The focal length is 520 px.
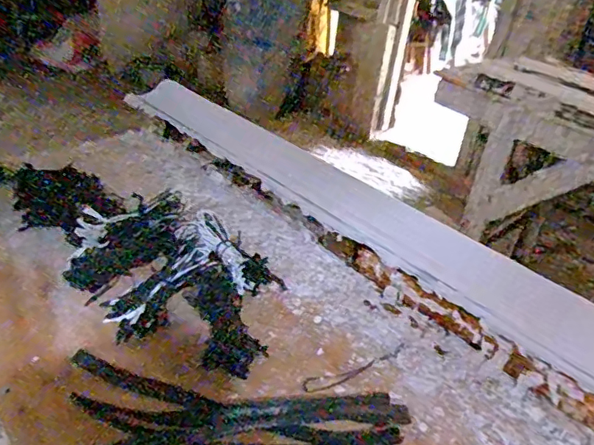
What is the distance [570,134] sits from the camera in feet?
4.204

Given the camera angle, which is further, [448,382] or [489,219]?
[489,219]

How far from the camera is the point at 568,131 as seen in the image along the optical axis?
4.207 ft

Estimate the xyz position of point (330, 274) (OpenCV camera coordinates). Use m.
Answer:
(0.044, 0.069, 0.681)

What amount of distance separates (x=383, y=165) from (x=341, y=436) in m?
2.295

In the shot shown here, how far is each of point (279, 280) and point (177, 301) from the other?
143mm

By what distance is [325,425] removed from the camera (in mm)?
487

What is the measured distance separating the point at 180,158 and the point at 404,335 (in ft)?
1.625

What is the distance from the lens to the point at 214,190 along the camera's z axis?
2.658 ft

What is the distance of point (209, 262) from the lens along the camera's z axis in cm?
59.3

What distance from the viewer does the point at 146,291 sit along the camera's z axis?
0.558m

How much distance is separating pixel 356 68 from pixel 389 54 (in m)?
0.176

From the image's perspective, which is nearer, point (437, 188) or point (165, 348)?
point (165, 348)

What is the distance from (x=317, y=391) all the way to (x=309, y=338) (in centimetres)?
7.3

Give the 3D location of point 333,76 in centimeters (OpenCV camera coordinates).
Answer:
(18.6, -76.6, 272.5)

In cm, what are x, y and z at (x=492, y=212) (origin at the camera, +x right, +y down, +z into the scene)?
(54.0, -2.8, 146.3)

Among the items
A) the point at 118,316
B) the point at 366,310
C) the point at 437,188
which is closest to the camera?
the point at 118,316

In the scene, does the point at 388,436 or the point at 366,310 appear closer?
the point at 388,436

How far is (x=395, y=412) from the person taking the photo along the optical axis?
20.31 inches

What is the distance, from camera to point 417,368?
563mm

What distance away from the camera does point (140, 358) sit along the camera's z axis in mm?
528

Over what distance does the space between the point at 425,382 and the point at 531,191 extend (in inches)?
38.91

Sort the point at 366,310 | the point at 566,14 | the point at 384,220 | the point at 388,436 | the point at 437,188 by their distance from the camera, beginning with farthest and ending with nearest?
1. the point at 437,188
2. the point at 566,14
3. the point at 384,220
4. the point at 366,310
5. the point at 388,436
